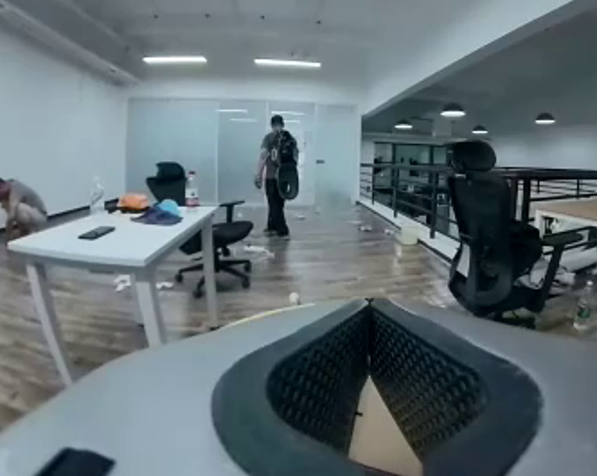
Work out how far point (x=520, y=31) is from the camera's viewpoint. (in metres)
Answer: 1.19
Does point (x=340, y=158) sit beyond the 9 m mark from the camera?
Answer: no
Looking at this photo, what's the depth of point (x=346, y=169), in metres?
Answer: 5.99
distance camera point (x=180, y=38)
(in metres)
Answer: 4.80
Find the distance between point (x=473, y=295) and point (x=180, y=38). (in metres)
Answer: 6.70
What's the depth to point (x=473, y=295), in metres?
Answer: 1.16
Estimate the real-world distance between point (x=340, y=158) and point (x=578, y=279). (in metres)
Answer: 5.02
